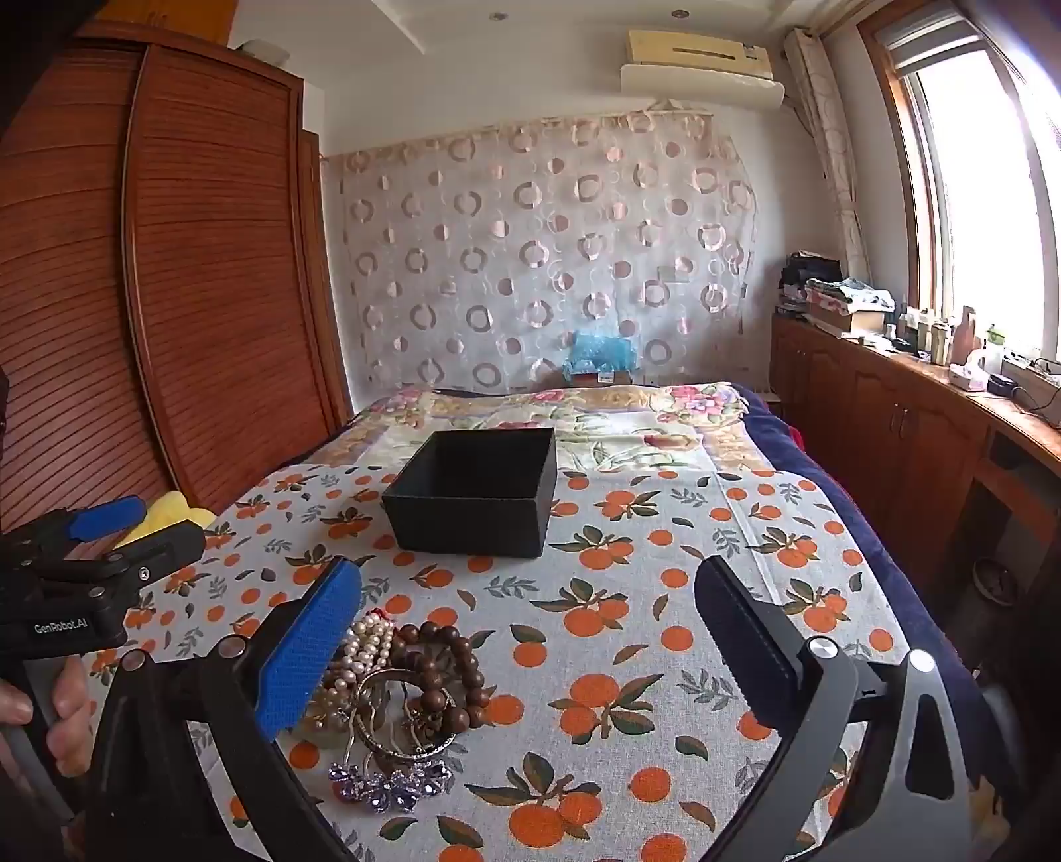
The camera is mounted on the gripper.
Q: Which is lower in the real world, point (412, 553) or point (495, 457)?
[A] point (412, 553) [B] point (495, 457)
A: [A] point (412, 553)
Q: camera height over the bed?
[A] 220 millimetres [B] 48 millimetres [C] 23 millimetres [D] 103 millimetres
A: [A] 220 millimetres
